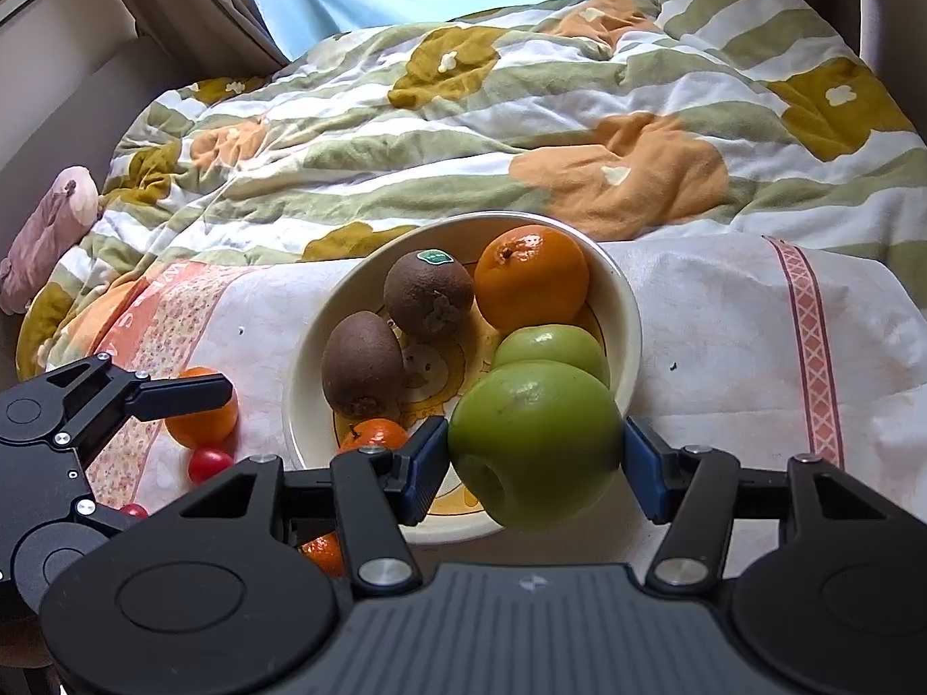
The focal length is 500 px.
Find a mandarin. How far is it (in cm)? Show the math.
Location: (532, 278)
Endpoints: (474, 286), (588, 268)
Apparent size = sqrt((588 - 474)**2 + (286 - 268)**2) = 115 px
True size ~ 5.9 cm
Distance = focal length * true size / apparent size = 500 * 5.9 / 115 = 25.7 cm
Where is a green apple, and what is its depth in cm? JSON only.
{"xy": [536, 433], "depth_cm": 11.5}
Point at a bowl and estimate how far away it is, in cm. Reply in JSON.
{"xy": [443, 369], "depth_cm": 27.5}
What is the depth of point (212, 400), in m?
0.201
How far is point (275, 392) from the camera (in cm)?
30.3
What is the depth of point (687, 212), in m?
0.554
